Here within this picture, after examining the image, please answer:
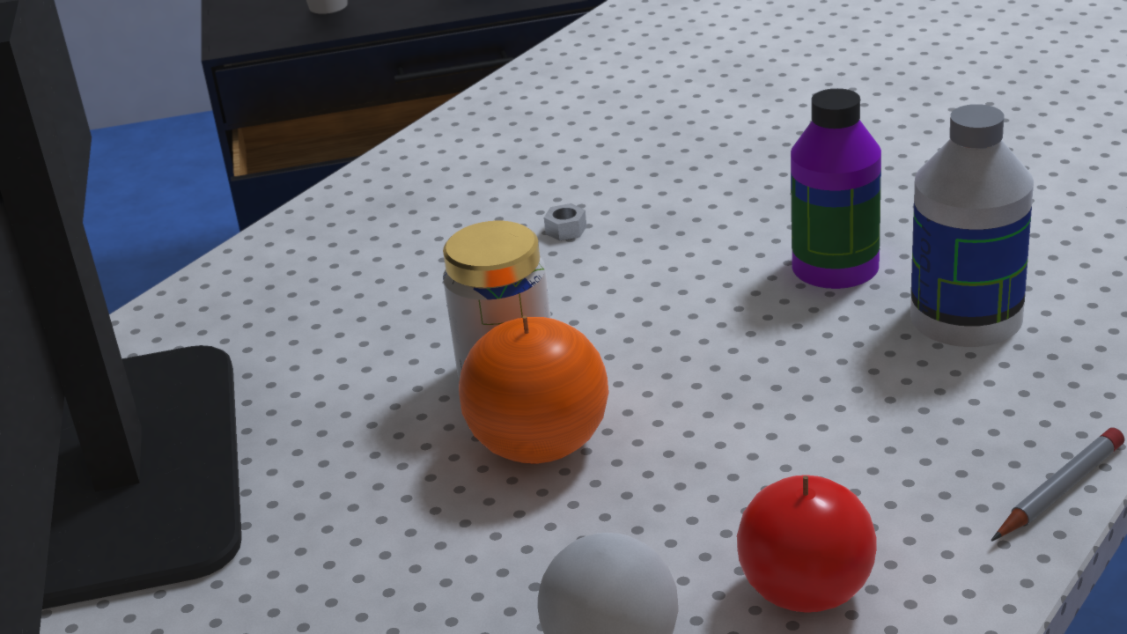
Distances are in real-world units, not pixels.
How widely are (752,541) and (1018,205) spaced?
11.24 inches

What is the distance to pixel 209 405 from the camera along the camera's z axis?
0.981m

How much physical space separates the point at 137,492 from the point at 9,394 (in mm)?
170

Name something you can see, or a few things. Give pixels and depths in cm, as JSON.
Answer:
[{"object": "bottle", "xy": [971, 234], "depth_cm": 93.7}]

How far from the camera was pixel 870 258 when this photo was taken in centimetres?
104.2

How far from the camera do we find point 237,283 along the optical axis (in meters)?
1.119

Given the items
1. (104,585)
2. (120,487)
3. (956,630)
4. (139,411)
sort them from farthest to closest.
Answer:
(139,411) > (120,487) > (104,585) > (956,630)

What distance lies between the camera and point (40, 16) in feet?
3.410

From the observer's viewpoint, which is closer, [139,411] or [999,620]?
[999,620]

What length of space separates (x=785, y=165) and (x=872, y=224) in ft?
0.567

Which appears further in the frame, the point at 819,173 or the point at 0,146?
the point at 819,173

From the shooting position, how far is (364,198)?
1.206m

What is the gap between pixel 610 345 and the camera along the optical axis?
1.014 meters

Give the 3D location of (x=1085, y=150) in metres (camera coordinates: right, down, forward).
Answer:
(0.375, -0.120, 1.170)

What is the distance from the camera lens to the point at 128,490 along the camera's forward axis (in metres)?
0.918

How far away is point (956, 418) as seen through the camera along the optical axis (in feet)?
3.023

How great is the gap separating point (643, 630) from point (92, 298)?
35.5 centimetres

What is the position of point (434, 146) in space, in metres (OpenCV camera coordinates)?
(-0.100, -0.133, 1.268)
